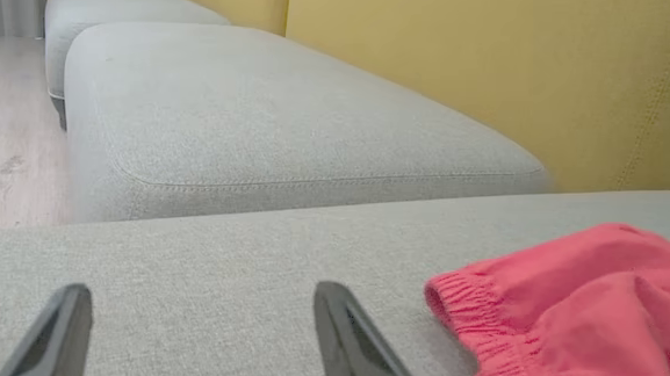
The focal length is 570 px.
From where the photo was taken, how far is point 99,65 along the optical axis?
97.3cm

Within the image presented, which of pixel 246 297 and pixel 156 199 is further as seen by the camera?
pixel 156 199

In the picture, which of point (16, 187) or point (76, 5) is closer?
point (16, 187)

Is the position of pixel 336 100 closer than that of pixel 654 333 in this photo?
No

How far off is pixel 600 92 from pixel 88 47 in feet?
2.995

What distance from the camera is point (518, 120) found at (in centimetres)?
89.4

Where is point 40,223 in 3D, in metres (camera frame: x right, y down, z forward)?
(-0.602, 0.067, 1.075)

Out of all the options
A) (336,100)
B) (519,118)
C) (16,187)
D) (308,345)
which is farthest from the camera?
(16,187)

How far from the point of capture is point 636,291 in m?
0.218

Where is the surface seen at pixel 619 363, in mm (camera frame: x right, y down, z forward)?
(88, 56, 195)

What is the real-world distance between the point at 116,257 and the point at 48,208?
96.0 centimetres

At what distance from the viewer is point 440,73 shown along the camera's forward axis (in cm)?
105.0

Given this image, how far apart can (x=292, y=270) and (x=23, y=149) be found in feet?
4.655

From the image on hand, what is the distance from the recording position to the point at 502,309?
0.836 ft

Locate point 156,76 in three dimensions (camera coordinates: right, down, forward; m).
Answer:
(-0.266, -0.170, 0.839)

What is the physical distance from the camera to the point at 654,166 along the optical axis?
2.557ft

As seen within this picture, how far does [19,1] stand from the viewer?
9.972 ft

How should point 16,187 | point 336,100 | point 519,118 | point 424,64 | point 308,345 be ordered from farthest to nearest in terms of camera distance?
point 16,187, point 424,64, point 519,118, point 336,100, point 308,345

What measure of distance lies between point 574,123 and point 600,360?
0.669 metres

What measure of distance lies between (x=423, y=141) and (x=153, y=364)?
1.797ft

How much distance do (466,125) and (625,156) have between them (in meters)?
0.186

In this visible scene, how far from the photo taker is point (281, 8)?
1684 millimetres

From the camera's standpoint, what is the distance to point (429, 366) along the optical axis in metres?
0.260
